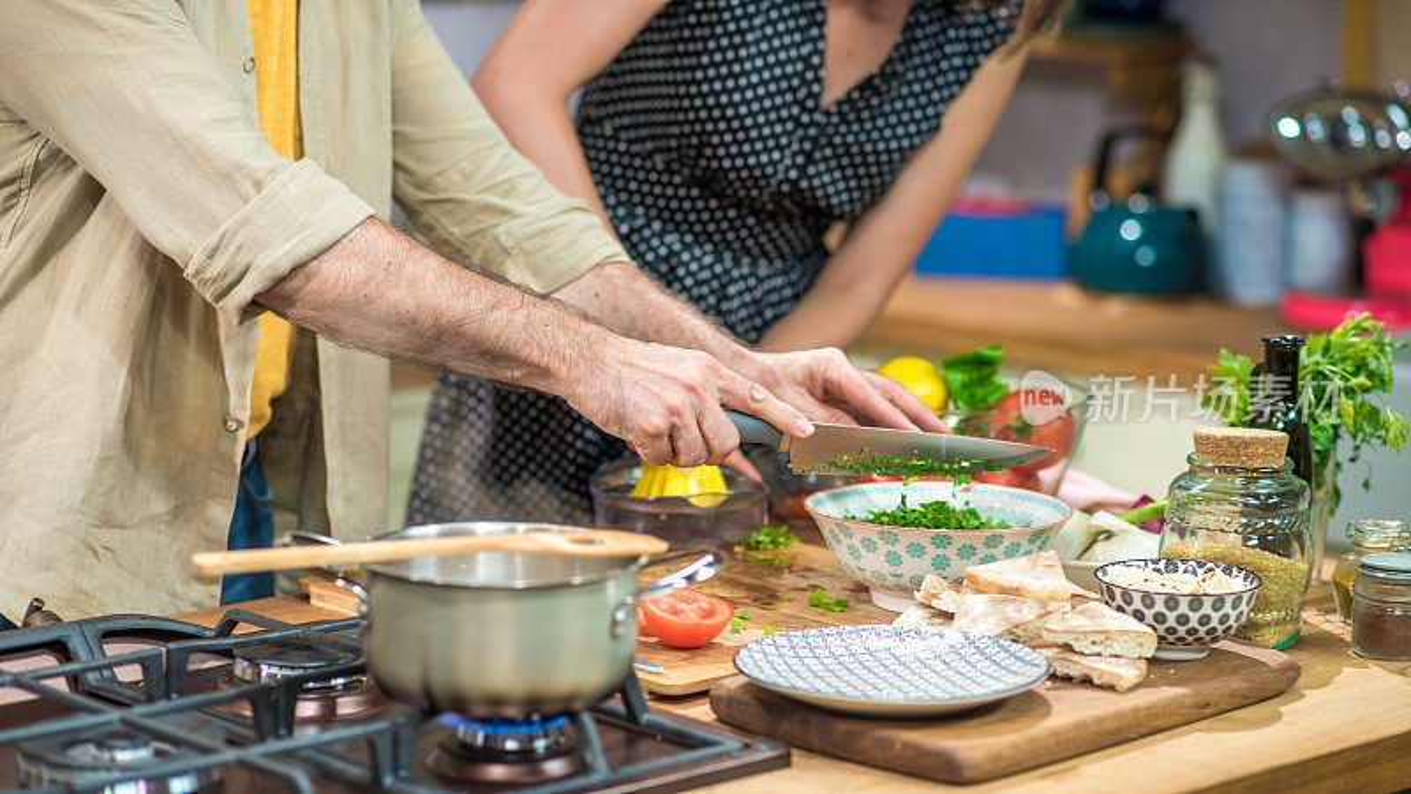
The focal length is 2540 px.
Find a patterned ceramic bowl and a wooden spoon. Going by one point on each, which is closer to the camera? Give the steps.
Patterned ceramic bowl: at (928, 549), depth ≈ 189.0 cm
Wooden spoon: at (431, 551), depth ≈ 150.7 cm
Comparison: 150.7 < 189.0
Closer: wooden spoon
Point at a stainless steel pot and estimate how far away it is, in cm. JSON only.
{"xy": [507, 623], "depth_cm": 145.2}
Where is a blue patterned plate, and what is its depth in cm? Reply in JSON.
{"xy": [891, 667], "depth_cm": 164.9}
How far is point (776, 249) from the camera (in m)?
2.63
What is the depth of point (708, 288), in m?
2.57
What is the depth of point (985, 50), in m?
2.59
